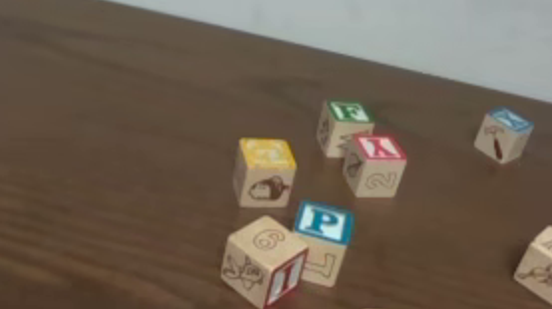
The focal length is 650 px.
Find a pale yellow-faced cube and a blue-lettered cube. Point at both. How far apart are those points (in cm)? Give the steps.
Pale yellow-faced cube: at (551, 268), depth ≈ 36.9 cm
Blue-lettered cube: at (323, 224), depth ≈ 34.3 cm
Offset across the image ≈ 13.2 cm
Depth offset = 36.9 - 34.3 = 2.6 cm
Total distance = √(offset across the image² + depth offset²) = √(13.2² + 2.6²) = 13.5 cm
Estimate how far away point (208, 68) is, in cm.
52.8
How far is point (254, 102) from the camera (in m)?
0.50
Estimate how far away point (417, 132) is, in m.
0.52
